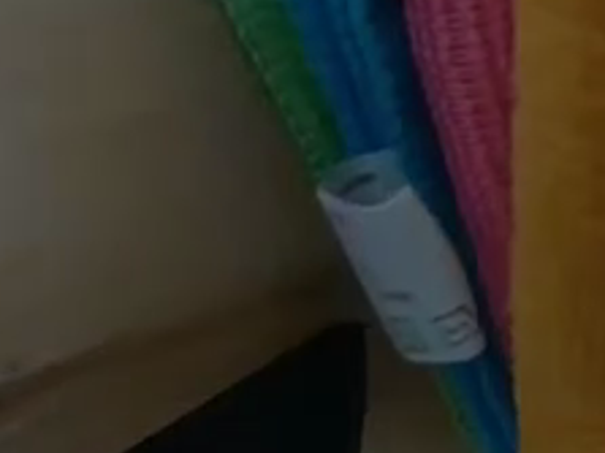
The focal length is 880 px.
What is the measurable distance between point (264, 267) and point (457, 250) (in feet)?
0.073

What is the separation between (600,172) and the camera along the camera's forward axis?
0.064 meters

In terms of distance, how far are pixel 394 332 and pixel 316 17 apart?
0.033 metres

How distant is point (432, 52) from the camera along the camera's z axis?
7.9 cm

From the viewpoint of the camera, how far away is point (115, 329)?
92 millimetres

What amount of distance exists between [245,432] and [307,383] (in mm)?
12

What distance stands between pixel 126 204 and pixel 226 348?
0.019 m

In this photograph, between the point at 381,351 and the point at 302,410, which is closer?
the point at 302,410

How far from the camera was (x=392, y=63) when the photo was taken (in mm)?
83

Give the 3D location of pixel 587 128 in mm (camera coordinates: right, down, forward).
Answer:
(21, -7, 63)

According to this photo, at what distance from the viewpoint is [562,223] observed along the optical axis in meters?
0.067

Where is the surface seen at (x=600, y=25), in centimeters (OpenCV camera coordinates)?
(2.1, -1.4, 6.0)

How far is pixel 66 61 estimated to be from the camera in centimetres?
8.7

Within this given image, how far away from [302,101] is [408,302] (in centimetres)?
2.3

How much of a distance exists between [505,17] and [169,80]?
3.5 centimetres

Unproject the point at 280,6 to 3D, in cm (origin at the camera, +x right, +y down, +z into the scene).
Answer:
(-0.2, -2.2, 8.9)

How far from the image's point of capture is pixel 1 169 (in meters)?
0.086

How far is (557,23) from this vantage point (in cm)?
6.2

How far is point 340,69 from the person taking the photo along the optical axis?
8.8 centimetres
